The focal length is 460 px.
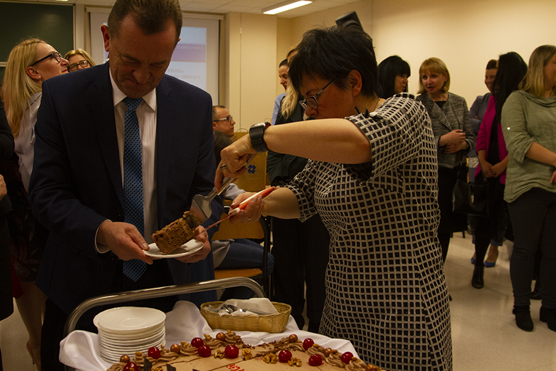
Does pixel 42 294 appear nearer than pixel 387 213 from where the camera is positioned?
No

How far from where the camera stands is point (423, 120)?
1205 mm

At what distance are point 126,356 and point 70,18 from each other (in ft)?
30.1

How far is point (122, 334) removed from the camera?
1.14m

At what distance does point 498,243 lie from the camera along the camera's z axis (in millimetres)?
4594

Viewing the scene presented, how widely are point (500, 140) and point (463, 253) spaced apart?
70.8 inches

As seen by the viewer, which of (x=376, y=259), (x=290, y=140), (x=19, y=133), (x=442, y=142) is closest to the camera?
(x=290, y=140)

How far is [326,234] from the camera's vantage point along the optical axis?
300cm

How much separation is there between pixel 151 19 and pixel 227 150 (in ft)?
1.44

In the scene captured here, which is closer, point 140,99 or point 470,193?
point 140,99

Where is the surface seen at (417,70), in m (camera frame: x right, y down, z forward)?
(2.29, -1.89, 7.53)

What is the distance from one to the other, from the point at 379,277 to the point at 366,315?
0.13 meters

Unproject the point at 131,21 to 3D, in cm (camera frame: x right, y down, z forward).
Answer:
(-41, -46, 128)

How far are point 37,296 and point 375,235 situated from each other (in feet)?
7.81

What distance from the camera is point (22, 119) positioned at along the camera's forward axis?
268 centimetres

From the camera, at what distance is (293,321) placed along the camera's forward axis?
139 cm

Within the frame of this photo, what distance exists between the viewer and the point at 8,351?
3.05m

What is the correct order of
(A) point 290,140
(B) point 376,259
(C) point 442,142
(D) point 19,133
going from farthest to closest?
(C) point 442,142, (D) point 19,133, (B) point 376,259, (A) point 290,140

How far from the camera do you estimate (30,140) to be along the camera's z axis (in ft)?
8.33

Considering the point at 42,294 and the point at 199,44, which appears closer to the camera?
the point at 42,294

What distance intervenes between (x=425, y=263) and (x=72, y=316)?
982 millimetres

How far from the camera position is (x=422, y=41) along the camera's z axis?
7293 mm

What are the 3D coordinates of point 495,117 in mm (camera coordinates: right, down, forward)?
(1822, -571, 3824)
